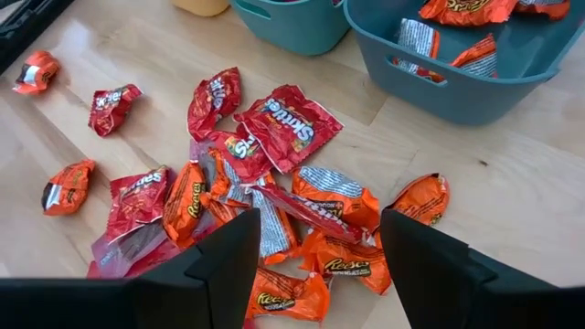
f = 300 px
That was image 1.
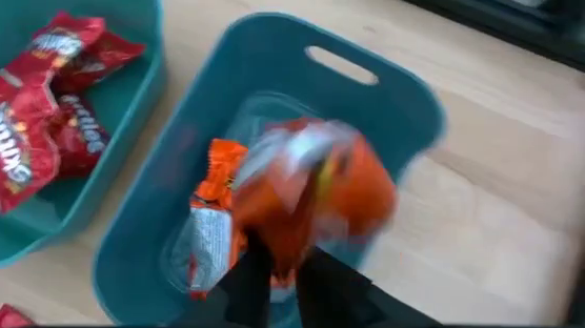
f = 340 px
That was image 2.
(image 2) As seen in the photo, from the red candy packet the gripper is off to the right.
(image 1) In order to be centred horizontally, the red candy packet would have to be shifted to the right.
